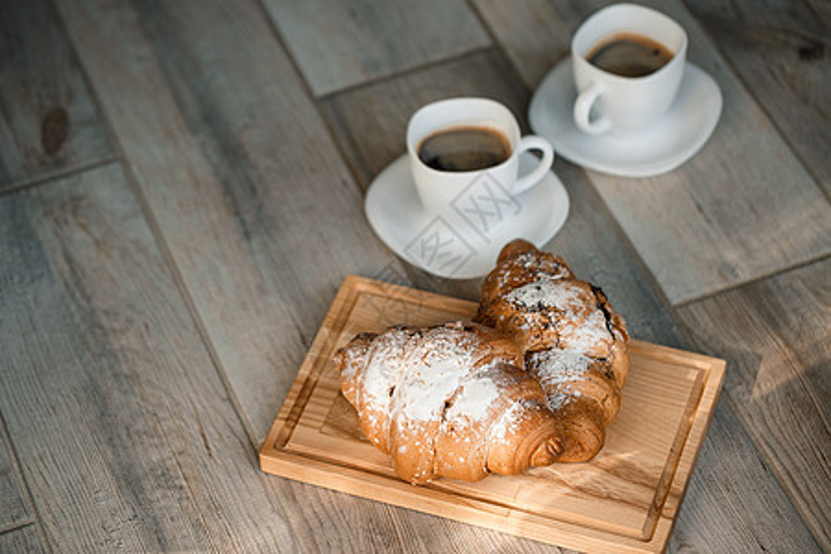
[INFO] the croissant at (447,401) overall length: 14.3 cm.
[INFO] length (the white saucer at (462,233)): 13.8 cm.
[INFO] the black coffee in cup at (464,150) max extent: 6.5 cm.
